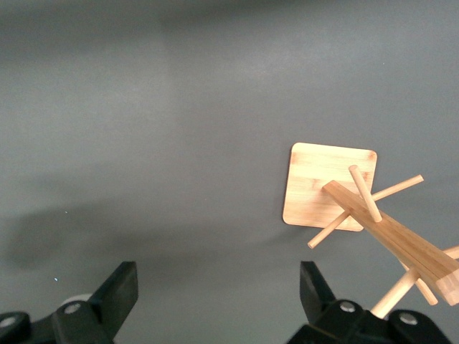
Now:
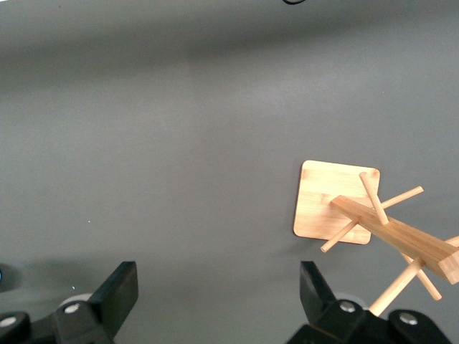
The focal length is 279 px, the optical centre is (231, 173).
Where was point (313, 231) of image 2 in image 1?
[303, 218]
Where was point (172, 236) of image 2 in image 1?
[154, 226]
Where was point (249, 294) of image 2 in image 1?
[237, 283]
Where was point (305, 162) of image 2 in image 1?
[295, 144]
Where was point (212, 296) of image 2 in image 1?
[199, 285]
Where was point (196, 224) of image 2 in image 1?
[179, 213]
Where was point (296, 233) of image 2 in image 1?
[285, 221]
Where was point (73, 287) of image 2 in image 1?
[56, 279]
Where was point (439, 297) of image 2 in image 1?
[434, 301]
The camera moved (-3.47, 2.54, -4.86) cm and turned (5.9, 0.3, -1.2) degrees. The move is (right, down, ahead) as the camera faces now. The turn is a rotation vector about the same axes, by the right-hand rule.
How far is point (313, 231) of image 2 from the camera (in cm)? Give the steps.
Match in image 1: (303, 218)
Lens distortion: small
With the camera's turn undone = (303, 218) rotated by (-5.9, -0.3, 1.2) degrees = (302, 250)
Shift in y = 250 − 231 = 19 px
Pixels from centre = 250 − 173 = 77 px
Depth = (focal length × move down − pixels from centre × move ahead) / shift = (279 × 2.54 − 77 × (-4.86)) / 19 = (708.66 − (-374.22)) / 19 = 1082.88 / 19 = 57.0 cm
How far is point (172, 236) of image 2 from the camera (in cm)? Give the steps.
Match in image 1: (154, 226)
Lens distortion: small
With the camera's turn undone = (154, 226) rotated by (-5.9, -0.3, 1.2) degrees = (149, 255)
Shift in x = 149 − 172 = -23 px
Pixels from centre = 149 − 231 = -82 px
Depth = (focal length × move right − pixels from centre × move ahead) / shift = (279 × (-3.47) − (-82) × (-4.86)) / (-23) = (-968.13 − 398.52) / (-23) = -1366.65 / (-23) = 59.4 cm
